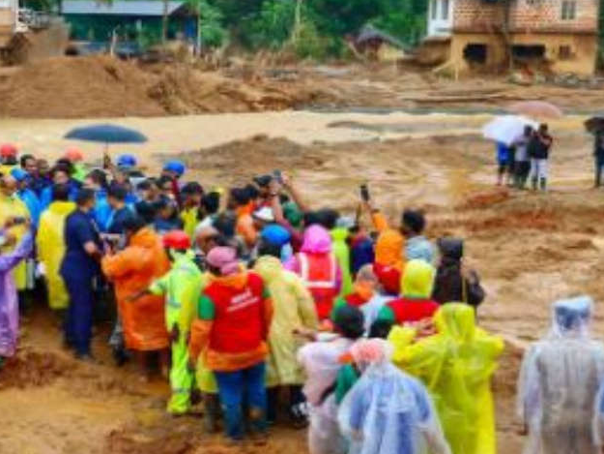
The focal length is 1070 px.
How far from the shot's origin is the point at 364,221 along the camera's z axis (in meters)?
16.9

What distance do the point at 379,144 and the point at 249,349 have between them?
21.2 m

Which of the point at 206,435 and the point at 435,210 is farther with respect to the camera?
the point at 435,210

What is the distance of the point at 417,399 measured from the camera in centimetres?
559

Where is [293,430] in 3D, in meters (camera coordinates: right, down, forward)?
(-0.06, 1.49, 7.87)

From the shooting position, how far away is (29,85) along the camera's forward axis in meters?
36.6

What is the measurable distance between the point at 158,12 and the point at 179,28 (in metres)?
2.74

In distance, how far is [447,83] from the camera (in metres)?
48.1

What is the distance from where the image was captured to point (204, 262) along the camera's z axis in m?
8.22

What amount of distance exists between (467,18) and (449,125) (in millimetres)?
19272

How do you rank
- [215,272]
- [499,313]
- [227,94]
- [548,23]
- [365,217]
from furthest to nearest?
[548,23], [227,94], [365,217], [499,313], [215,272]

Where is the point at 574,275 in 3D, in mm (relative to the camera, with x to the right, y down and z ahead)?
(3435, 610, 13583)

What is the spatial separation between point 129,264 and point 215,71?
39992 mm

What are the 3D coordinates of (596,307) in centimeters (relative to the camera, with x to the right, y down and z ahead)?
(339, 92, 1240)

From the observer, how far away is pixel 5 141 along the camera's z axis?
1164 inches

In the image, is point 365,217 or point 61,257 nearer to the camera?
point 61,257

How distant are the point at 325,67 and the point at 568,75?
13028mm

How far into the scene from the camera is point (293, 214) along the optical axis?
10150 millimetres

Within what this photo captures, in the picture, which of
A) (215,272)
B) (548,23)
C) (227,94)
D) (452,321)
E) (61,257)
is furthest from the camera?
(548,23)

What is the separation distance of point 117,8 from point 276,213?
4884 cm

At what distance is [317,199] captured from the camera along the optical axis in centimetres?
2001

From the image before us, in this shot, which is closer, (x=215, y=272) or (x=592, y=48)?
(x=215, y=272)

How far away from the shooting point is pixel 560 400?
19.2ft
